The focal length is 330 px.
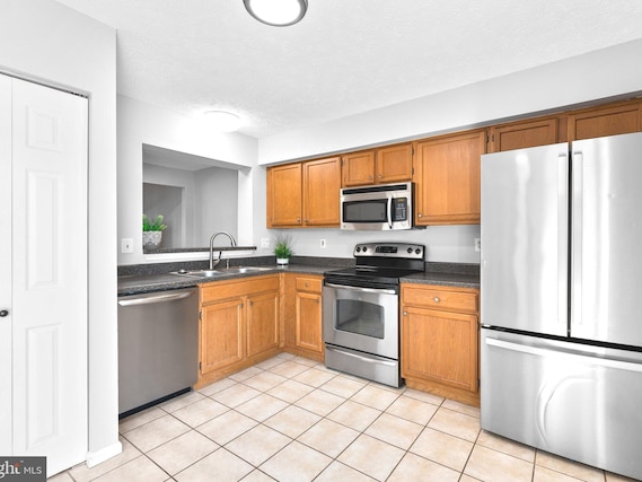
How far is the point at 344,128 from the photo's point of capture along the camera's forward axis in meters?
3.33

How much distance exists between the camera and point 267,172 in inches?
163

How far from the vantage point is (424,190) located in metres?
2.94

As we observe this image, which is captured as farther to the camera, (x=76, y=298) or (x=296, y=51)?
(x=296, y=51)

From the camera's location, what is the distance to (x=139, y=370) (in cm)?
237

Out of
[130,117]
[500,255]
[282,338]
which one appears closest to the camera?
[500,255]

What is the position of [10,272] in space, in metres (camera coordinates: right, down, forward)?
(-1.47, 0.15, 1.62)

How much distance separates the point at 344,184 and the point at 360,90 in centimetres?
97

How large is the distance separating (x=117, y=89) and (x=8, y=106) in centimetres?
125

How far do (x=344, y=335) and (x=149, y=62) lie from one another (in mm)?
2597

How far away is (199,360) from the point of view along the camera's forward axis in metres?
2.75

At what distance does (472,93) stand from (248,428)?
2917 millimetres

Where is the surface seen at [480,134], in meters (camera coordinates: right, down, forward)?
(1.28, -0.85, 2.65)

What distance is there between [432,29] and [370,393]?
8.44 feet

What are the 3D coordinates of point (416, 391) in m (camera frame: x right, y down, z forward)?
(0.79, 1.23, 2.71)

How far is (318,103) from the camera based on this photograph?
9.84ft

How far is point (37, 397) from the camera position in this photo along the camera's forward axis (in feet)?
5.57

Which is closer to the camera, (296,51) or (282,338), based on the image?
(296,51)

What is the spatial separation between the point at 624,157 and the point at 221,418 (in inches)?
112

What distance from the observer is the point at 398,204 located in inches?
119

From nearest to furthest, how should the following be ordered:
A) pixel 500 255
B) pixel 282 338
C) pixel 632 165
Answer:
1. pixel 632 165
2. pixel 500 255
3. pixel 282 338

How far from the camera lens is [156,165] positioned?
5.34m
